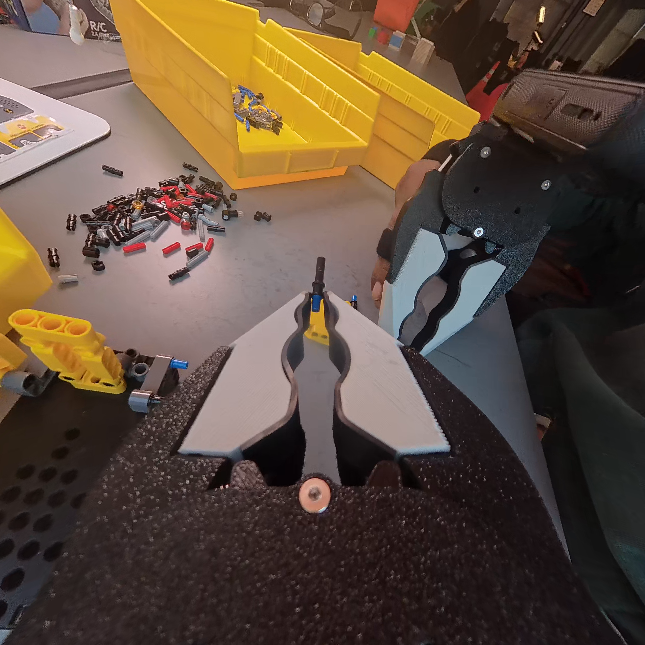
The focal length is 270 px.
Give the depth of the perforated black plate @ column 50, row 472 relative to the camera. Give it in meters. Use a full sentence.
The perforated black plate @ column 50, row 472 lies at roughly 0.114 meters from the camera.
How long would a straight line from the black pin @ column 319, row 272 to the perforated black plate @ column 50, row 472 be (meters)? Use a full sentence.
The vector from the black pin @ column 319, row 272 to the perforated black plate @ column 50, row 472 has a length of 0.149 meters.
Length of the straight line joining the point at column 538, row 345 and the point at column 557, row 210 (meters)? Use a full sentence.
Going straight from the point at column 538, row 345 to the point at column 557, row 210 covers 0.148 meters.
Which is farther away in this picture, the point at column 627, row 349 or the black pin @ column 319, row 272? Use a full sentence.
Ranking the point at column 627, row 349 and the black pin @ column 319, row 272 by depth, the farther comes out as the point at column 627, row 349.
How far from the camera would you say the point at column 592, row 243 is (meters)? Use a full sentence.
Seen from the camera, the point at column 592, row 243 lies at a depth of 0.319 meters.
